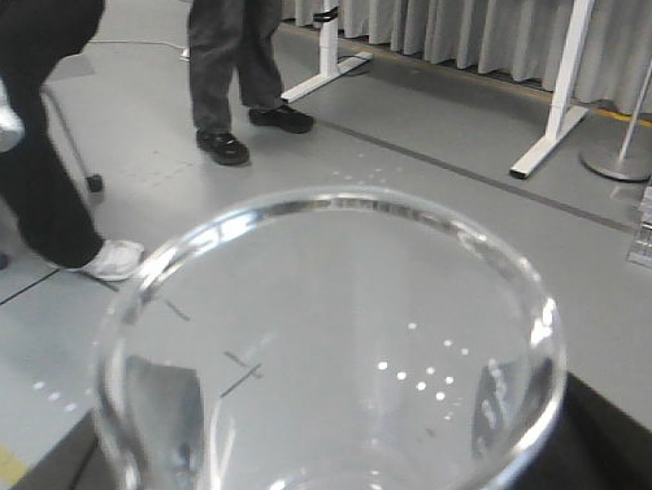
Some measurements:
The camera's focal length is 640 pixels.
**Say whether point (581, 129) is located less than 500 cm from the camera that shot this. (yes/no)**
Yes

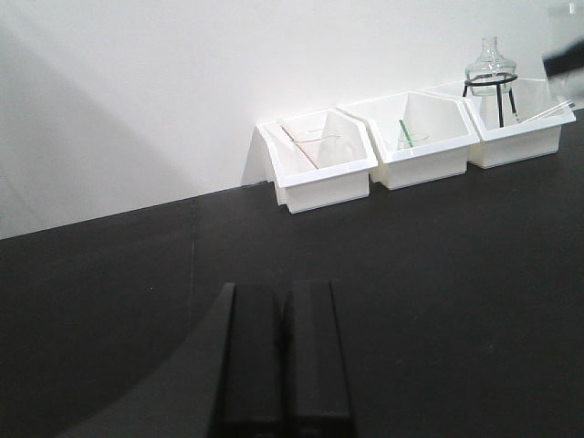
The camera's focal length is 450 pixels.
**Say whether point (224, 324) is located less than 16 cm from the camera that shot this. (yes/no)**
Yes

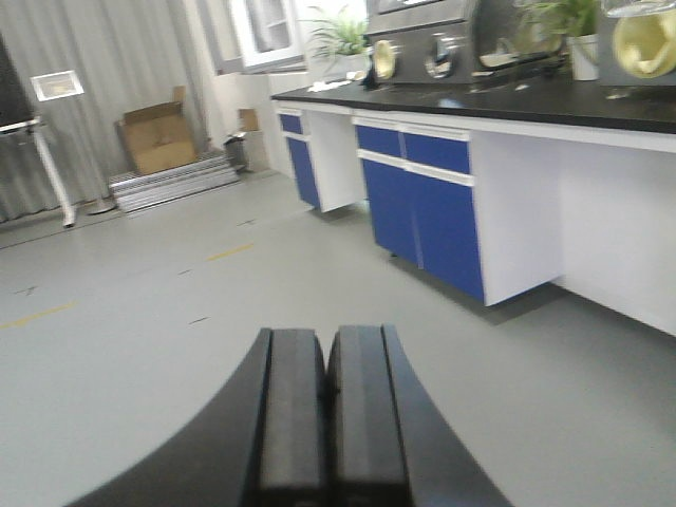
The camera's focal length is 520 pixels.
**Say whether point (23, 337) is located less than 200 cm from the camera that shot this. (yes/no)**
No

